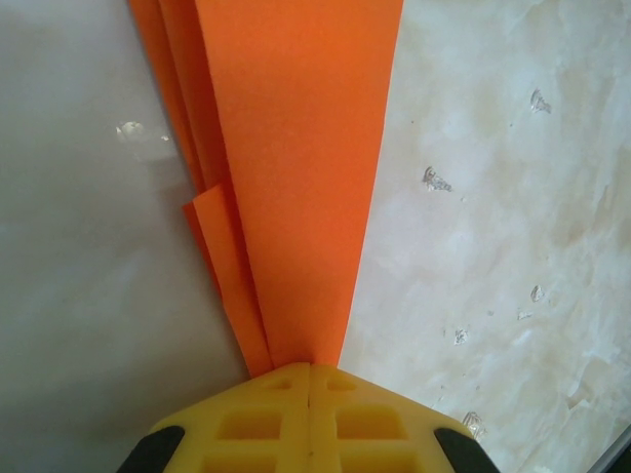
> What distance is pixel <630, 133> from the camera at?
17.7 cm.
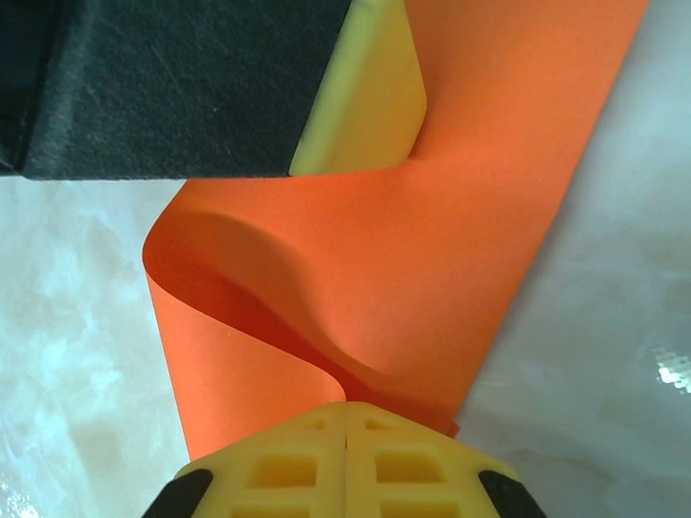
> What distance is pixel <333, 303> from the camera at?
10.3 cm.
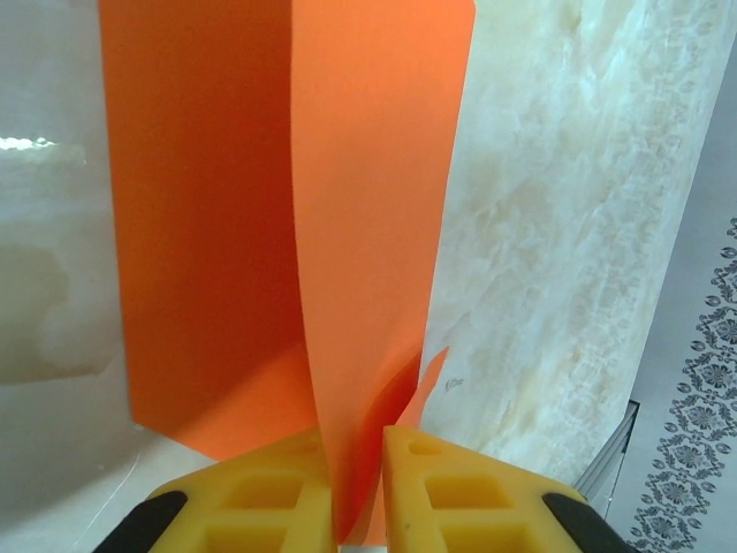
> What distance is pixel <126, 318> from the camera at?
8.3 cm.
